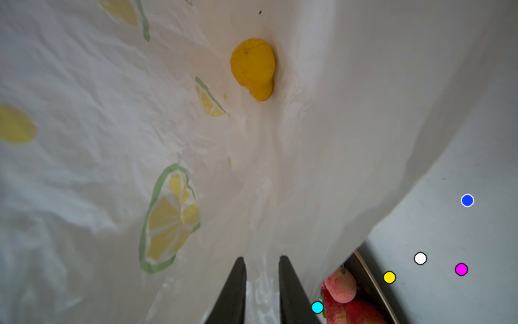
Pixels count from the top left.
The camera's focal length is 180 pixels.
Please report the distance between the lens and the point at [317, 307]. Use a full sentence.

Along the camera's viewing axis, the point at [317, 307] is 29.2 cm out.

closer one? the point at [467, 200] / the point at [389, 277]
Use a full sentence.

For the point at [467, 200] versus the point at [389, 277], closer to the camera is the point at [467, 200].

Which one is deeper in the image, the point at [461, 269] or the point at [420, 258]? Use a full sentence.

Comparing how far the point at [420, 258] and the point at [461, 269] are from the camera, the farther is the point at [420, 258].

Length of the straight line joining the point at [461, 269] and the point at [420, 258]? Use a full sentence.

The point at [461, 269] and the point at [420, 258] are 2.9 cm apart.

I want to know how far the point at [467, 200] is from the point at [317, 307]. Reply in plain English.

Straight-line distance, the point at [467, 200] to the point at [317, 307]: 27.1 cm.

